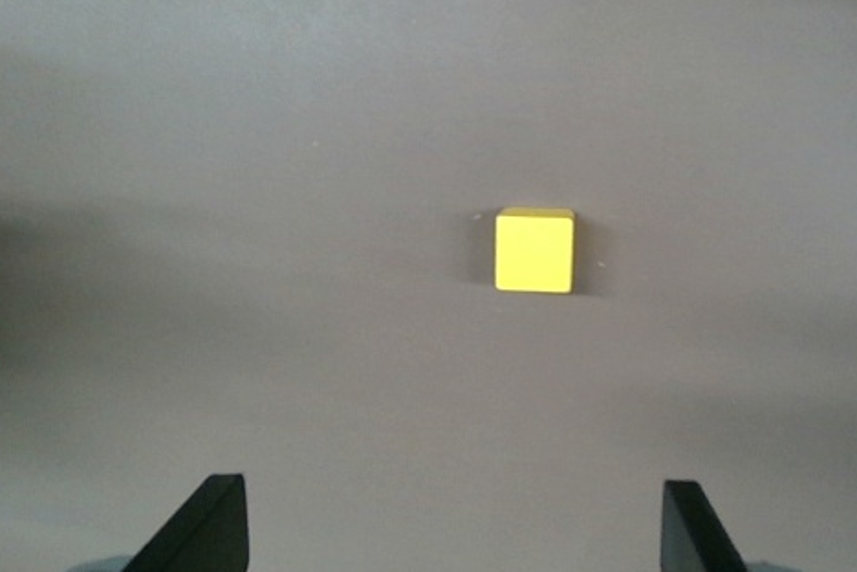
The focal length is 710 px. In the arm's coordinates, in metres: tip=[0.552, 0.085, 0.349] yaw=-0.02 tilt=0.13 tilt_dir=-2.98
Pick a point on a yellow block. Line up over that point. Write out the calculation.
Yellow block: at (533, 237)
Where the gripper would land: (551, 259)
Offset right in the picture ≈ -0.011 m
Offset up in the picture ≈ 0.015 m
Picture right, in the arm's axes = (cos(yaw), sin(yaw)) = (cos(-0.02), sin(-0.02)) = (1.000, -0.020)
Picture up, in the arm's axes = (-sin(yaw), cos(yaw)) = (0.020, 1.000)
Move = offset right · picture right + offset up · picture up = -0.011 · (1.000, -0.020) + 0.015 · (0.020, 1.000) = (-0.011, 0.015) m
Target = tip + move = (0.552, 0.085) + (-0.011, 0.015) = (0.541, 0.100) m
Length of the move = √((-0.011)² + 0.015²) = 0.019 m
Lined up already (within 0.02 m)? 0.019 < 0.02, so yes
